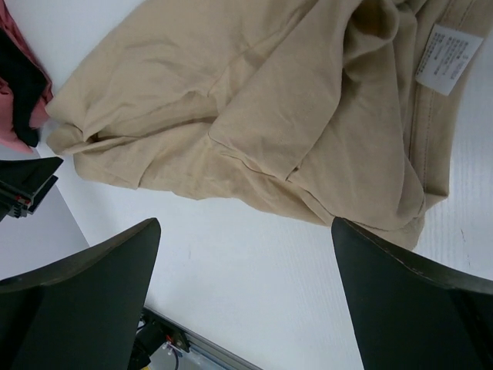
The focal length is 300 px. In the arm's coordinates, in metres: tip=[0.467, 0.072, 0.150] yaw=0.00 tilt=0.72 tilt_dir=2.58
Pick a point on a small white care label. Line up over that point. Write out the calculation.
Small white care label: pixel (451, 49)
Spot straight below the gripper: (325, 158)
Gap right in the image ≈ 0.055 m
Gap up in the image ≈ 0.073 m
Image right, in the arm's axes = (cos(yaw), sin(yaw)) = (cos(0.00), sin(0.00)) = (1.000, 0.000)
Image up, in the arm's axes = (-sin(yaw), cos(yaw)) = (0.000, 1.000)
Move = gap right × image right + gap up × image up = 0.055 × (1.000, 0.000) + 0.073 × (0.000, 1.000) = (0.055, 0.073) m
Goal = tip + move = (0.467, 0.072) + (0.055, 0.073) = (0.522, 0.145) m
Length of the move = √(0.055² + 0.073²) = 0.091 m
Lined up before the move (within 0.02 m)? 0.091 ≥ 0.02, so no
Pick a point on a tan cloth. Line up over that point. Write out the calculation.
Tan cloth: pixel (286, 107)
Spot straight below the gripper: (325, 158)
Gap right in the image ≈ -0.034 m
Gap up in the image ≈ 0.031 m
Image right, in the arm's axes = (cos(yaw), sin(yaw)) = (cos(0.00), sin(0.00)) = (1.000, 0.000)
Image up, in the arm's axes = (-sin(yaw), cos(yaw)) = (0.000, 1.000)
Move = gap right × image right + gap up × image up = -0.034 × (1.000, 0.000) + 0.031 × (0.000, 1.000) = (-0.034, 0.031) m
Goal = tip + move = (0.467, 0.072) + (-0.034, 0.031) = (0.433, 0.103) m
Length of the move = √((-0.034)² + 0.031²) = 0.046 m
Lined up before the move (within 0.02 m)? 0.046 ≥ 0.02, so no
